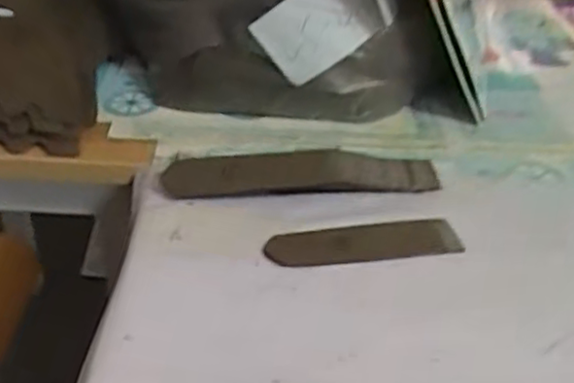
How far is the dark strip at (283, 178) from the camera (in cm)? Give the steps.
Opposite edges: (160, 178), (433, 169)
Physical size ≈ 16.6 cm
Apparent size = sqrt((433 - 160)^2 + (178 - 169)^2) = 273 px
Focal length ≈ 710 px
Distance from the camera = focal length * physical size / apparent size = 710 * 16.6 / 273 = 43.2 cm
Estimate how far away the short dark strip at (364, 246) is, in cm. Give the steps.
Opposite edges: (263, 254), (457, 234)
Physical size ≈ 10.8 cm
Apparent size = sqrt((457 - 263)^2 + (254 - 234)^2) = 195 px
Distance from the camera = focal length * physical size / apparent size = 710 * 10.8 / 195 = 39.3 cm
